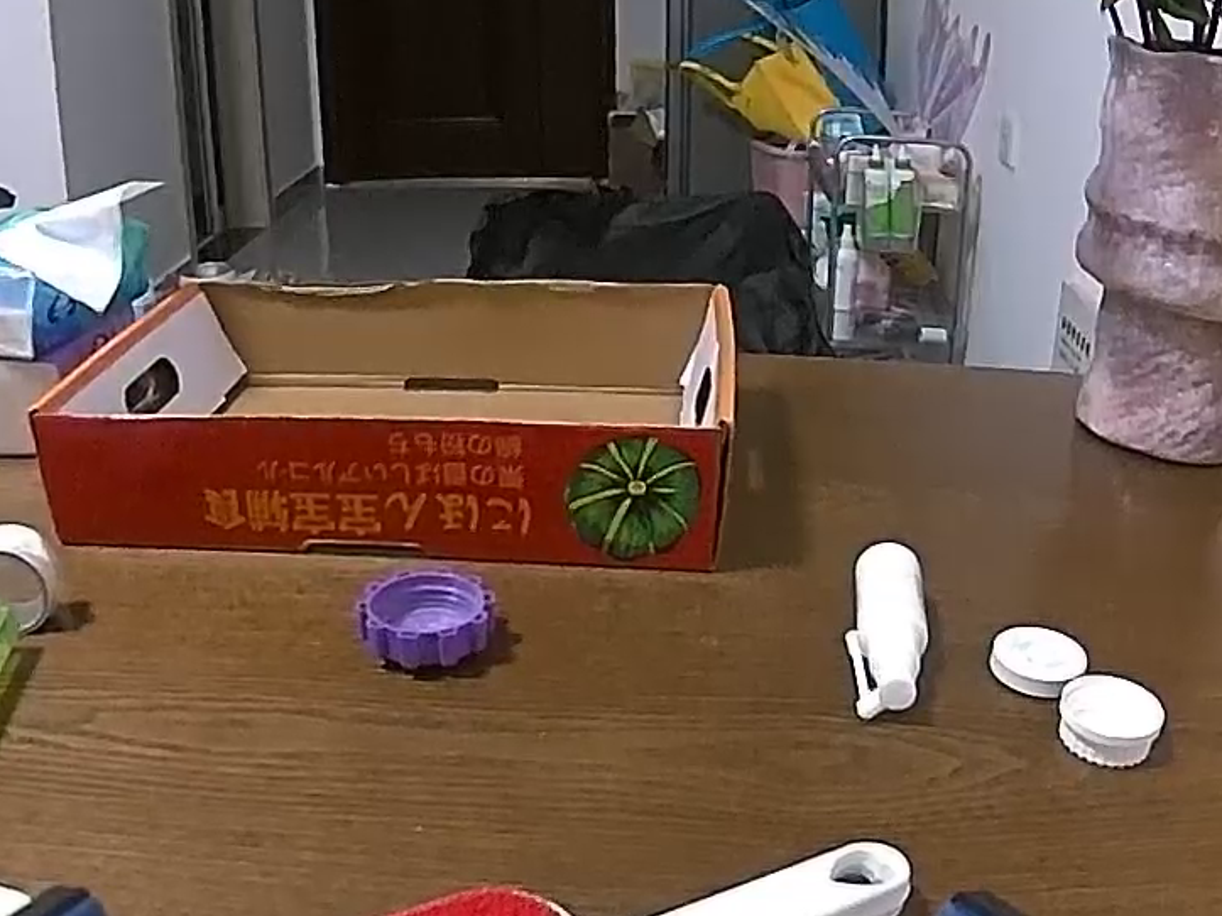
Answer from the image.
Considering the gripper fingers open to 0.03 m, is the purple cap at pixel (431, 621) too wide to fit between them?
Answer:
yes
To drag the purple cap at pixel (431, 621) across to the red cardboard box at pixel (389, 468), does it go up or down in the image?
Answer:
up
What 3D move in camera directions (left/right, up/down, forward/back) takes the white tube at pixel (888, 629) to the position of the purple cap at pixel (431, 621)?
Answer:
left: 0.183 m, up: 0.003 m, forward: 0.023 m
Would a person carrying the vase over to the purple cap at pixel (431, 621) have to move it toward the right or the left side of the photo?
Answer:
left
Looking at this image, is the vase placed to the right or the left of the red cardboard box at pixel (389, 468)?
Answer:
right
